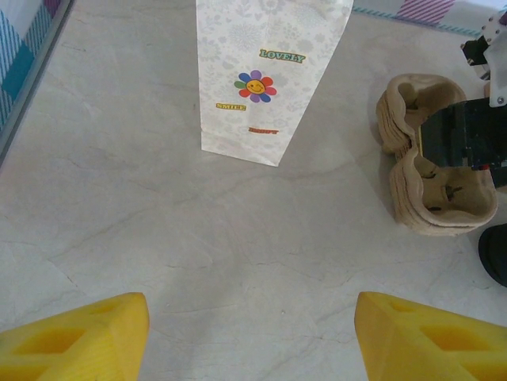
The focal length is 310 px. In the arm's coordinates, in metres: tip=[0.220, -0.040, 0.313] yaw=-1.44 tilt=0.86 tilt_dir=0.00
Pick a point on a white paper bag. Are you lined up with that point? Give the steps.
White paper bag: pixel (265, 75)
Going straight down, the gripper lands at: (213, 318)
Error right in the picture ~ 0.033 m
Error up in the picture ~ 0.202 m
Picture right, in the arm's axes = (cos(yaw), sin(yaw)) = (cos(-1.44), sin(-1.44)) = (0.130, -0.991)
Picture up, in the arm's axes = (-sin(yaw), cos(yaw)) = (0.991, 0.130)
Move = error right * picture right + error up * picture up = 0.033 * (0.130, -0.991) + 0.202 * (0.991, 0.130) = (0.204, -0.006) m
New position = tip + move = (0.220, -0.040) + (0.204, -0.006) = (0.424, -0.046) m
Length of the move = sqrt(0.204**2 + (-0.006)**2) = 0.204 m
Lined up (within 0.02 m)? 0.204 >= 0.02, so no
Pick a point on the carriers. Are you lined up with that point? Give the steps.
Carriers: pixel (440, 186)
Going straight down, the gripper lands at: (213, 318)
Error right in the picture ~ 0.293 m
Error up in the picture ~ 0.160 m
Picture right, in the arm's axes = (cos(yaw), sin(yaw)) = (cos(-1.44), sin(-1.44)) = (0.130, -0.991)
Picture up, in the arm's axes = (-sin(yaw), cos(yaw)) = (0.991, 0.130)
Move = error right * picture right + error up * picture up = 0.293 * (0.130, -0.991) + 0.160 * (0.991, 0.130) = (0.197, -0.270) m
New position = tip + move = (0.220, -0.040) + (0.197, -0.270) = (0.417, -0.310) m
Length of the move = sqrt(0.197**2 + (-0.270)**2) = 0.334 m
Lined up (within 0.02 m)? 0.334 >= 0.02, so no
